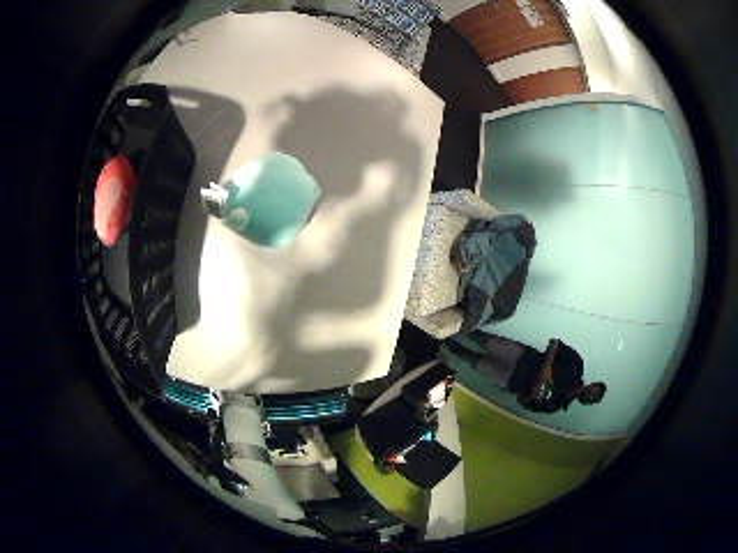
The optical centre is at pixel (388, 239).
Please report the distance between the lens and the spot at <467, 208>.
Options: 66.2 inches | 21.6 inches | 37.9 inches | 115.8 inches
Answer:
37.9 inches
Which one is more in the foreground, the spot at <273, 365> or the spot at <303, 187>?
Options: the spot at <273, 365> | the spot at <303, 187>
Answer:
the spot at <303, 187>
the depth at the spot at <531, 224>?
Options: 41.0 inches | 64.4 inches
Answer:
41.0 inches
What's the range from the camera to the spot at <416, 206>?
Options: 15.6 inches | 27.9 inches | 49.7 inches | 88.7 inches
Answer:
15.6 inches
